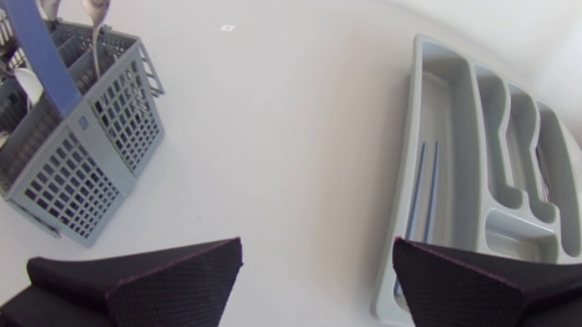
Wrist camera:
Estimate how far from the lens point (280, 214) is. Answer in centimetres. about 24.5 centimetres
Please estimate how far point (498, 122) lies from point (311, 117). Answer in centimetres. about 25.5 centimetres
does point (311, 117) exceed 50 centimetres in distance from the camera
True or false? false
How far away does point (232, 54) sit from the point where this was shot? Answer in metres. about 0.354 metres
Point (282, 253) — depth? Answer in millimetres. about 226 millimetres
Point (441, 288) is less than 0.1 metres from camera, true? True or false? true
